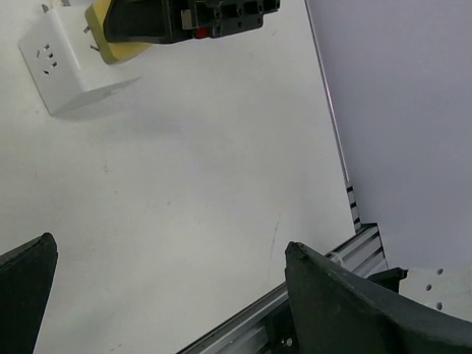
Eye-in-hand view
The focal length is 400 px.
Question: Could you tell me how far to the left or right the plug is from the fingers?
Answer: left by 7.7 cm

